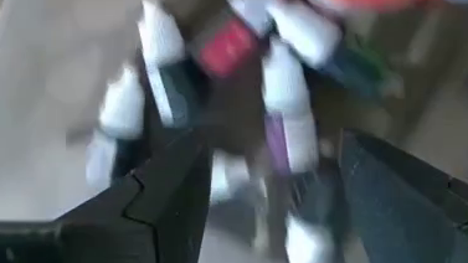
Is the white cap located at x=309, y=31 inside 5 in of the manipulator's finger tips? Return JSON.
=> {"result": true}
